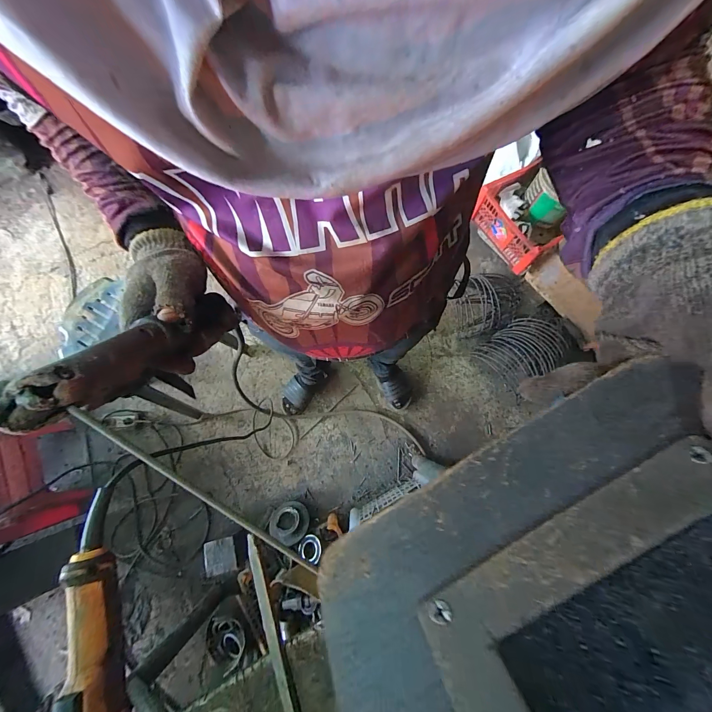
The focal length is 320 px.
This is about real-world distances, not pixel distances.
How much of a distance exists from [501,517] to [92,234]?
1.944 m

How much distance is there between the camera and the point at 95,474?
116.4 centimetres

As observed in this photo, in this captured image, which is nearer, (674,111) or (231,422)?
(674,111)

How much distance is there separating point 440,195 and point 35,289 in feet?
6.068

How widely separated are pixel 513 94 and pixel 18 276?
6.617 ft

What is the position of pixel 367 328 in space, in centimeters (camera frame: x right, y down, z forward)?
(1.1, -2.6, 29.9)

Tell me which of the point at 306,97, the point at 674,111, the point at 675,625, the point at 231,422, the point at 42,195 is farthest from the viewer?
the point at 42,195

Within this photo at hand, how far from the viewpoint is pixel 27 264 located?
141.7 cm

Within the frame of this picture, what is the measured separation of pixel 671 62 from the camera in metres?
0.201

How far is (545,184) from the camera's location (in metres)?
1.041

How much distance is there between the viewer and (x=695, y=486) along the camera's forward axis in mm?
118

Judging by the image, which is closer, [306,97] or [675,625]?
[675,625]

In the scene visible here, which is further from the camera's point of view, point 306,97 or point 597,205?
point 597,205

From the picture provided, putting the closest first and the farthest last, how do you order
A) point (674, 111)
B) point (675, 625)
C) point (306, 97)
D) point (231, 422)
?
point (675, 625), point (306, 97), point (674, 111), point (231, 422)

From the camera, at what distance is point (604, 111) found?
0.221 m

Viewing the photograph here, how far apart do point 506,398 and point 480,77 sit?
124.3cm

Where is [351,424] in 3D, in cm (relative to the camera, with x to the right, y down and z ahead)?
(-1.8, 25.9, 120.1)

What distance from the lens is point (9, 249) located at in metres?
1.434

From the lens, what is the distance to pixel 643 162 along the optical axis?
0.201m

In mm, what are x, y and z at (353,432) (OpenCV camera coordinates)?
(-11, 287, 1195)

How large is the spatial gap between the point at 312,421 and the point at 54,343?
1.106m

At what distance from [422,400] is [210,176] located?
1.149 meters

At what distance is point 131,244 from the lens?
12.27 inches
